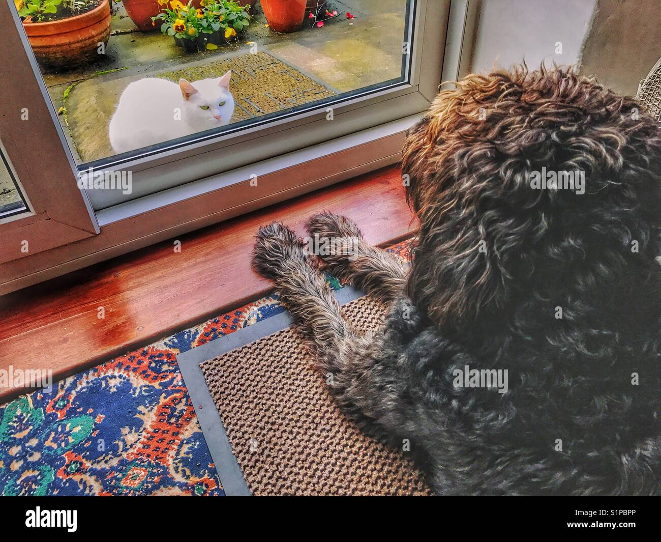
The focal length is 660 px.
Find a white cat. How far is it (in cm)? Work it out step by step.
Pixel: (169, 110)
Endpoints: (109, 126), (231, 94)
Size in pixels = √((231 − 109)² + (126 − 94)²) = 126 px
True size ≈ 30.7 cm
Distance = focal length × true size / size in pixels = 660 × 30.7 / 126 = 160.8 cm
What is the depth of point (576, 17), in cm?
139.3
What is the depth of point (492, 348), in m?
0.951
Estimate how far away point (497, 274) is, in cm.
90.2
